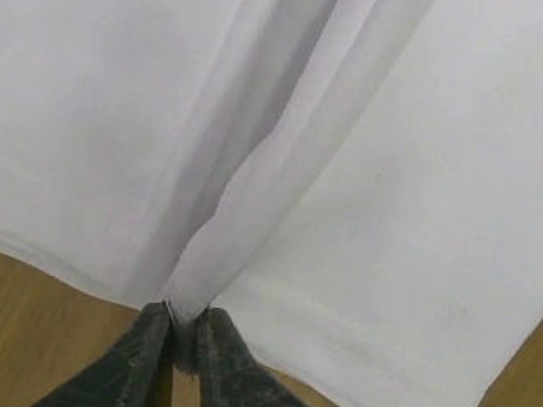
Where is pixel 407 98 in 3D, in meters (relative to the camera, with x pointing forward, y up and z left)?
(0.163, 0.025, -0.032)

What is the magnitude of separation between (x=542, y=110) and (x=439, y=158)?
2.6 cm

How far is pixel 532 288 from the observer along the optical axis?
7.26 inches

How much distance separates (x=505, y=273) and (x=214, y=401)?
0.387 feet

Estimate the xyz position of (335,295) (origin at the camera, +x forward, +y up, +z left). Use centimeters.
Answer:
(18.1, -2.5, -1.7)

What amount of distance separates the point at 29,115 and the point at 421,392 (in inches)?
5.21

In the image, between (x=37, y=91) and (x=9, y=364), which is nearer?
(x=37, y=91)

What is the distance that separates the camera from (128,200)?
0.167 meters

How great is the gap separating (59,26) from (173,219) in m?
0.054

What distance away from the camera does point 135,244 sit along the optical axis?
0.171m

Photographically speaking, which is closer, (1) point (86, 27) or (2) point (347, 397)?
(1) point (86, 27)

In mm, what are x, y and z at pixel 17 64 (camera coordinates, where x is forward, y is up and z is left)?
(153, 33, 60)

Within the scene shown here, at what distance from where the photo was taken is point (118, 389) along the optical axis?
91 mm

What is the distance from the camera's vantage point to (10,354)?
181 millimetres

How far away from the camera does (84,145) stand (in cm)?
16.1

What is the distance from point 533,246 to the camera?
0.180 meters

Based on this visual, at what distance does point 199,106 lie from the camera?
159mm

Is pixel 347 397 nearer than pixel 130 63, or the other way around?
pixel 130 63

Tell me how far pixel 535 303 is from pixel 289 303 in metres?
0.068

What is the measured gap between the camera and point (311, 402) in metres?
0.190

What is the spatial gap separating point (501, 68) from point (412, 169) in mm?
31
